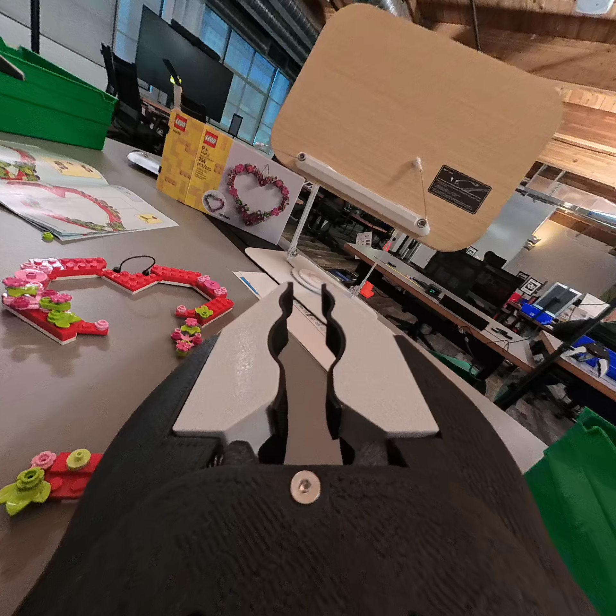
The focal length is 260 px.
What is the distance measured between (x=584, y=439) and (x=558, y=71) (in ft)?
16.17

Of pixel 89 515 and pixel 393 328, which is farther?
pixel 393 328

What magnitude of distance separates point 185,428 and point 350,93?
46.2 centimetres

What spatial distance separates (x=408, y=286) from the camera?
1503 mm

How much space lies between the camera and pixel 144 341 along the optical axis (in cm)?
19.7

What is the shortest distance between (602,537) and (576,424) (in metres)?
0.10

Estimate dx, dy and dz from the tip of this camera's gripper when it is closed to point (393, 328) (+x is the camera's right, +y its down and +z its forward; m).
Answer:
(0.153, 0.050, 0.309)

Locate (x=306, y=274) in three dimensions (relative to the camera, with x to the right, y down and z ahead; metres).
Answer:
(-0.002, -0.058, 0.447)

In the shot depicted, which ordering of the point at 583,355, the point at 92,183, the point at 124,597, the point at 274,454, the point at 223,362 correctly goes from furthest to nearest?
the point at 583,355, the point at 92,183, the point at 274,454, the point at 223,362, the point at 124,597

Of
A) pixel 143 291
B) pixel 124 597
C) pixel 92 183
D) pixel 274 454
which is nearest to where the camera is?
pixel 124 597

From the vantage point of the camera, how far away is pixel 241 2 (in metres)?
4.39

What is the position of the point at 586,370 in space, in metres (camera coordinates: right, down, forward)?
(1.245, 0.278, 1.153)

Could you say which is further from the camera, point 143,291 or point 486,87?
point 486,87

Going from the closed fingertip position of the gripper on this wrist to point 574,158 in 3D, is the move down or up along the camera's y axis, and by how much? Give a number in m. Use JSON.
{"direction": "up", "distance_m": 2.684}

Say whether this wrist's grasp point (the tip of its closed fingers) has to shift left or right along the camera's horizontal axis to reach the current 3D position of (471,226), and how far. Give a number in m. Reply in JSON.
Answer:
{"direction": "right", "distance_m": 0.219}

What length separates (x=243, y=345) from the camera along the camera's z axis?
3.59 inches

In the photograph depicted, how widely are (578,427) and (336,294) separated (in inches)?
9.52

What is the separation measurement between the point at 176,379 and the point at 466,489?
78 millimetres

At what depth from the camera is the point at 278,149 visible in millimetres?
392

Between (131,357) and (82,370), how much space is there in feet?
0.09

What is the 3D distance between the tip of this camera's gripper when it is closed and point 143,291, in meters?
0.18

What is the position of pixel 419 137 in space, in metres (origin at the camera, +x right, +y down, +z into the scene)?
(0.153, -0.234, 0.354)

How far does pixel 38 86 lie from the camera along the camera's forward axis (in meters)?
0.39

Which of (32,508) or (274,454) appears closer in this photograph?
(32,508)

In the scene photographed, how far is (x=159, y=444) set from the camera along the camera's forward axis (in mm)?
61

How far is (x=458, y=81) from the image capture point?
1.121ft

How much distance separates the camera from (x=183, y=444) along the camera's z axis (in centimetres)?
6.1
